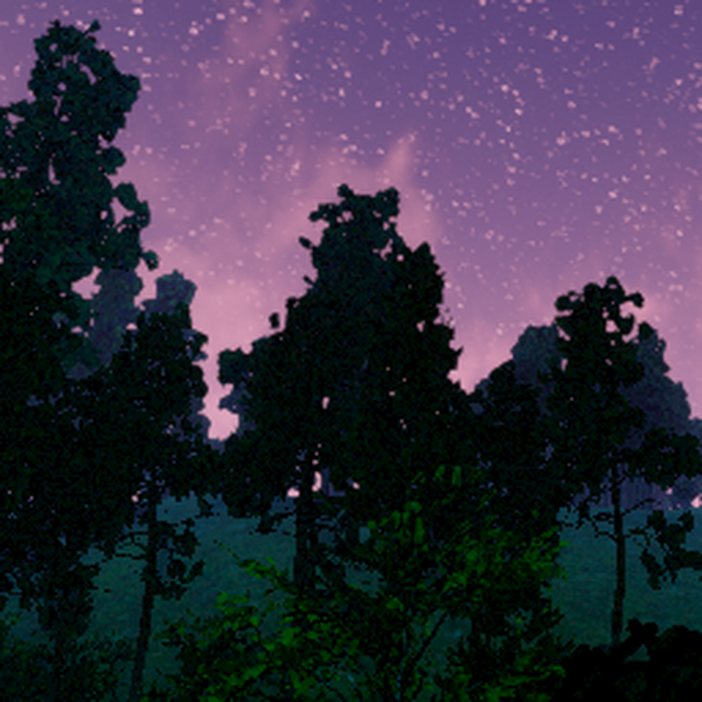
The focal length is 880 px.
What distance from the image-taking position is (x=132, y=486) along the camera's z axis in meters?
60.3

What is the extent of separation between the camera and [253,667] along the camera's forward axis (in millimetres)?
23039

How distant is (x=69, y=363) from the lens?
7767cm

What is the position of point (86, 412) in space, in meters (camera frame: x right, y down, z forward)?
(-16.03, 3.75, 58.09)

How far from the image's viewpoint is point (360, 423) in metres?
55.5

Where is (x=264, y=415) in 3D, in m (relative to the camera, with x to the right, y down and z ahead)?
(-5.18, 4.09, 58.50)

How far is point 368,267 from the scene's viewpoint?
230ft

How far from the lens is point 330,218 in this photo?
7566 centimetres

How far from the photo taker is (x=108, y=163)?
8252 cm

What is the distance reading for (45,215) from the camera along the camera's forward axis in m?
69.1

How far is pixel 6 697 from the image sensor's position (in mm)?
62526
